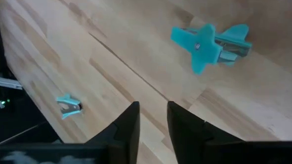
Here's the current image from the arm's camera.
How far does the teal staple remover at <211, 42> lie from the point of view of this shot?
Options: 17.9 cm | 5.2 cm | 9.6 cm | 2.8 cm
9.6 cm
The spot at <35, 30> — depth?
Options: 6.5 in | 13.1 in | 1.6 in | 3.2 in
13.1 in
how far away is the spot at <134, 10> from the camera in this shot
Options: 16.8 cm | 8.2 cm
16.8 cm
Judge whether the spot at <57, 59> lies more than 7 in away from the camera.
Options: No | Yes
Yes
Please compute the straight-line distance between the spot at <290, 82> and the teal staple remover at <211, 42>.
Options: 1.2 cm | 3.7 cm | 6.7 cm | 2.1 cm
6.7 cm
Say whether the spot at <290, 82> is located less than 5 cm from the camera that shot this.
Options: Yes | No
No
